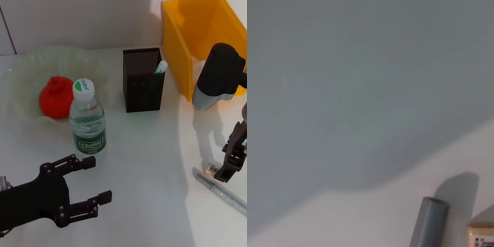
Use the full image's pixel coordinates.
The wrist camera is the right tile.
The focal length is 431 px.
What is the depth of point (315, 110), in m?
0.20
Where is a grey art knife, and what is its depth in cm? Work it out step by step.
Pixel: (430, 223)
Opposite edges: (416, 220), (444, 227)
Size in pixels = sqrt((444 - 416)**2 + (227 - 220)**2) = 29 px
Real size ~ 1.2 cm
Depth = focal length * real size / size in pixels = 431 * 1.2 / 29 = 17.8 cm
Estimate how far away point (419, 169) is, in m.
0.20
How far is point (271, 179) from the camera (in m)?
0.20
